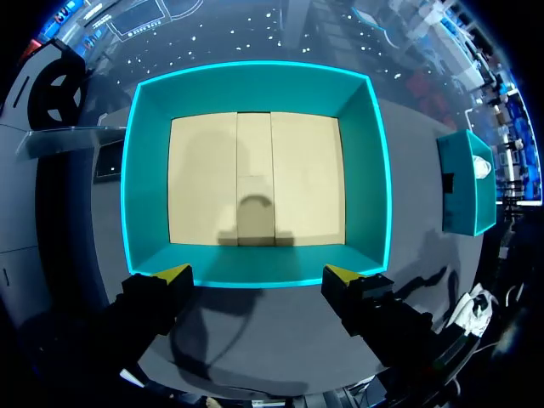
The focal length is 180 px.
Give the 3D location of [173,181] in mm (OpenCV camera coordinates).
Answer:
(-181, -42, 326)

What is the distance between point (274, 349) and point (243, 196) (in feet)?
1.274

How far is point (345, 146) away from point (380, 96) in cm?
23.1

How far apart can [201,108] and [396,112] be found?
48.8 centimetres

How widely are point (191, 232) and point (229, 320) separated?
21.9 cm

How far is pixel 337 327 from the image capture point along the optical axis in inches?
13.61

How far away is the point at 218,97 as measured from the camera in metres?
0.271

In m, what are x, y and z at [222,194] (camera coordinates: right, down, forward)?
(-0.078, -0.016, 0.328)

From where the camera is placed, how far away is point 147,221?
25.4 cm

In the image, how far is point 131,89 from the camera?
0.328 meters

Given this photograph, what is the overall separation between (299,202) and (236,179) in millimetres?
124

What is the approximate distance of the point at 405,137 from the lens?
0.346 metres

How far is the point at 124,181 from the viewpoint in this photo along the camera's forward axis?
0.196 m

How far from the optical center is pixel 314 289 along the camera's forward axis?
342 mm

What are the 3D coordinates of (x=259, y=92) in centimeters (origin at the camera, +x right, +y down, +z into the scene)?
(-0.8, -18.6, 26.3)

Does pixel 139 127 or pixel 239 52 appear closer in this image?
pixel 139 127

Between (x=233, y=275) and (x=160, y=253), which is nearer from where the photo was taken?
(x=233, y=275)

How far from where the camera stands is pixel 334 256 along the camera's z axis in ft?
0.882

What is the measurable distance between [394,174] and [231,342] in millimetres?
570

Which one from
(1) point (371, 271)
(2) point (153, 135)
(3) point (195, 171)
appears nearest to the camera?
(1) point (371, 271)

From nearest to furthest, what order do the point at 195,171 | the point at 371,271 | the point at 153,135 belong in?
1. the point at 371,271
2. the point at 153,135
3. the point at 195,171

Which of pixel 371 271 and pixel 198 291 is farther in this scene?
pixel 198 291

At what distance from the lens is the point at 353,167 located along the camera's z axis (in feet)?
0.972
